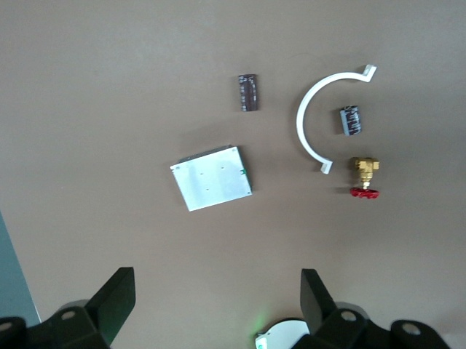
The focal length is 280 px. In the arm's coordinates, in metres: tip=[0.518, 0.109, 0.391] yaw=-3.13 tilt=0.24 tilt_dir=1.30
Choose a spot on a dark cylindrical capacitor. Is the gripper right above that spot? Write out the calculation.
Dark cylindrical capacitor: at (248, 81)
Spot straight below the gripper: (243, 145)
Error right in the picture ≈ 0.010 m
Error up in the picture ≈ 0.115 m
Picture right, in the arm's axes = (cos(yaw), sin(yaw)) = (cos(-3.13), sin(-3.13)) = (-1.000, -0.012)
Picture up, in the arm's axes = (-sin(yaw), cos(yaw)) = (0.012, -1.000)
Move = error right · picture right + error up · picture up = 0.010 · (-1.000, -0.012) + 0.115 · (0.012, -1.000) = (-0.009, -0.115) m
Target = tip + move = (0.518, 0.109) + (-0.009, -0.115) = (0.509, -0.006) m
Length of the move = √((-0.009)² + (-0.115)²) = 0.115 m
Lined up (within 0.02 m)? 0.115 ≥ 0.02, so no
